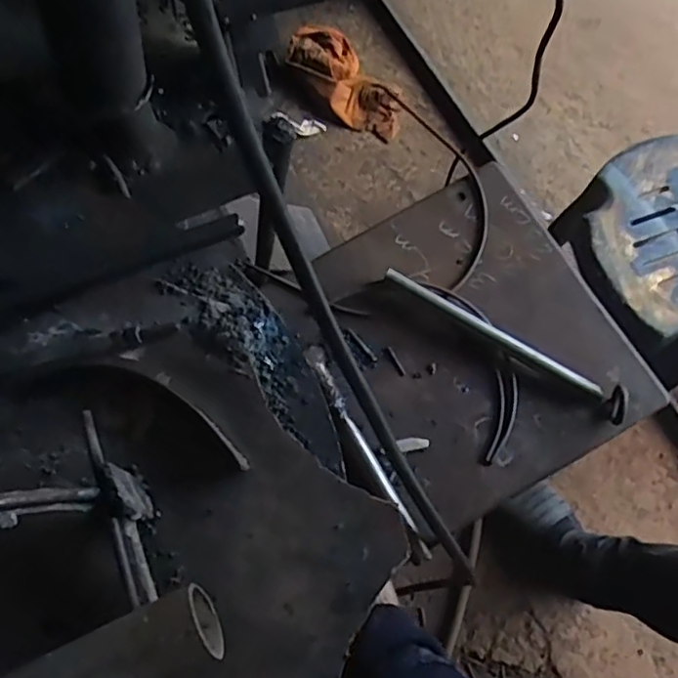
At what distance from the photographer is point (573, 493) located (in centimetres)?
112.5

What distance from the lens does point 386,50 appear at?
1397mm

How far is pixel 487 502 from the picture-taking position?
0.614 metres

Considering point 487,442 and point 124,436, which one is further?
point 487,442

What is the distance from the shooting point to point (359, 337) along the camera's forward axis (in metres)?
0.676

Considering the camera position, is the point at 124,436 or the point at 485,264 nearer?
the point at 124,436

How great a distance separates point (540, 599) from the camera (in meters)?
1.078

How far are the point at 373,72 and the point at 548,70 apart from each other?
0.405 metres

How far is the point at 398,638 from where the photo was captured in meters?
0.425

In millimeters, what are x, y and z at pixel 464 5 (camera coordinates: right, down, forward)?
(295, -785, 1499)

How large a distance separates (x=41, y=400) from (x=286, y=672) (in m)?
0.184

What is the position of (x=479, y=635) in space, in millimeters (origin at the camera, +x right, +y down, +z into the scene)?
(234, 494, 1063)

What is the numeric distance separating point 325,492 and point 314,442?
41mm

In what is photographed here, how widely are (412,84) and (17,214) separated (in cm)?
115.6

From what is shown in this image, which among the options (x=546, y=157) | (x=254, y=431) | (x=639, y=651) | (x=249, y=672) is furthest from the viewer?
(x=546, y=157)

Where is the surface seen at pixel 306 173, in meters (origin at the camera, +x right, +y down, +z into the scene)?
(-0.069, -0.351, 1.350)

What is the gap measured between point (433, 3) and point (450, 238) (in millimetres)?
1030

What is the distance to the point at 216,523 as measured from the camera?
311mm

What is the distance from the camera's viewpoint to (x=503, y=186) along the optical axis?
70.8cm

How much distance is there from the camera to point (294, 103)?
53.15 inches

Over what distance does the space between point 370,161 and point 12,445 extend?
3.677 ft

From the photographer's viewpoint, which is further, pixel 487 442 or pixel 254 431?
pixel 487 442

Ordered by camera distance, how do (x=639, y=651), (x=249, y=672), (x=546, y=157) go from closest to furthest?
(x=249, y=672)
(x=639, y=651)
(x=546, y=157)
